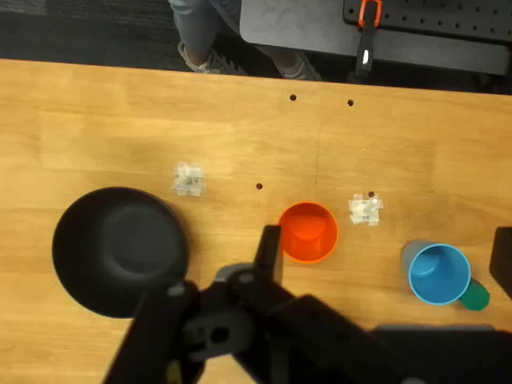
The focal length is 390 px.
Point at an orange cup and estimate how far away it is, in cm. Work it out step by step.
Location: (311, 234)
Opposite edges: (304, 201), (314, 262)
Apparent size = sqrt((314 - 304)^2 + (262 - 201)^2) = 62 px
Actual size: about 8.6 cm
Distance from the camera = focal length * actual size / apparent size = 390 * 8.6 / 62 = 54.1 cm
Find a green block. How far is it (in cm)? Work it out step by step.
Location: (476, 297)
Opposite edges: (469, 310), (483, 286)
Apparent size = sqrt((483 - 469)^2 + (310 - 286)^2) = 28 px
Actual size: about 3.8 cm
Distance from the camera = focal length * actual size / apparent size = 390 * 3.8 / 28 = 52.9 cm
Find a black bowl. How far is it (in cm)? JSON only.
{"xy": [119, 250], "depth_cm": 55.6}
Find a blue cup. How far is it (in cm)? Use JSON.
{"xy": [440, 275], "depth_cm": 54.8}
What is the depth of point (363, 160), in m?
0.554
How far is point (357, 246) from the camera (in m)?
0.567
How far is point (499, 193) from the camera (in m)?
0.561
